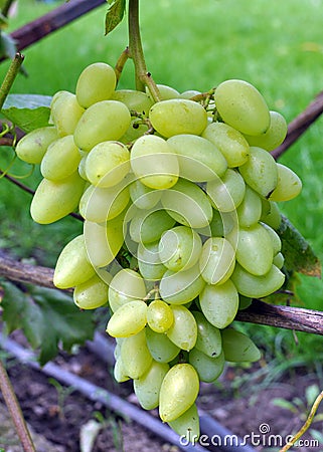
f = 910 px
The bunch of green grapes near <164, 223>: how wide?
A. 7.8 cm
B. 25.1 cm
C. 4.3 cm
D. 14.0 cm
D.
need width of the green grape near <178, 391>
In cm, please.
2.0 cm
What is the length of the green grape near <178, 391> at its widest or tallest, whichever is longer?
A. 0.7 cm
B. 1.6 cm
C. 3.3 cm
C.
